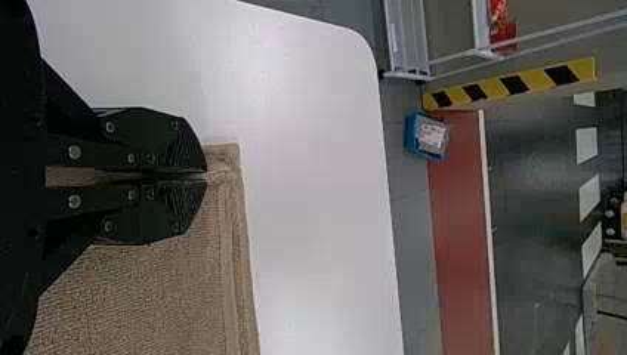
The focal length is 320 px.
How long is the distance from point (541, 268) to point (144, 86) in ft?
14.446

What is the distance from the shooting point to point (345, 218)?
1.025 feet

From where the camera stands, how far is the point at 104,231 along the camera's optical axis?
0.135 meters

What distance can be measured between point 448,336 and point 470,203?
0.944 meters

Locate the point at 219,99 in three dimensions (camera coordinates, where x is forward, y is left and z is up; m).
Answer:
(0.230, 0.068, 0.055)

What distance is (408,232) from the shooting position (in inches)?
72.14

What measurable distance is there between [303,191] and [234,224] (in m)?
0.073

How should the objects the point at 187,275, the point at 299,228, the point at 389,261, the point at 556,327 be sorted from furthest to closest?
1. the point at 556,327
2. the point at 389,261
3. the point at 299,228
4. the point at 187,275

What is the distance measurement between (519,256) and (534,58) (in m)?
2.278

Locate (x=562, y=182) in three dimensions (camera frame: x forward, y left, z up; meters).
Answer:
(4.331, -3.401, -0.089)

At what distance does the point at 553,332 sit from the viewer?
3743mm

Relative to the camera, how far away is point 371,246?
1.109 feet

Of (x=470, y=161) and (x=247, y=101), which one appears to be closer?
(x=247, y=101)

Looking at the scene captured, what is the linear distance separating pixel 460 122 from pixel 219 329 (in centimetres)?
241.3

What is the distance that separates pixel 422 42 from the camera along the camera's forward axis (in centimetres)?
181.3

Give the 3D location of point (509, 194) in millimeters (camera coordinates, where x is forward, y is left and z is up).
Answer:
(2937, -1807, -169)

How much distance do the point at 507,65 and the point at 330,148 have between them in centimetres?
167.4

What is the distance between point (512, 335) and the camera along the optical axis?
287.5 cm

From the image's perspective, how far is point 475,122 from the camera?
246.8cm

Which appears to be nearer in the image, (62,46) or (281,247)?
(62,46)

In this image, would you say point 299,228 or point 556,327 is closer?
point 299,228

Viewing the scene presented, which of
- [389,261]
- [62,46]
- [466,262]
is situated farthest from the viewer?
[466,262]

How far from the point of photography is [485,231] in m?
2.524
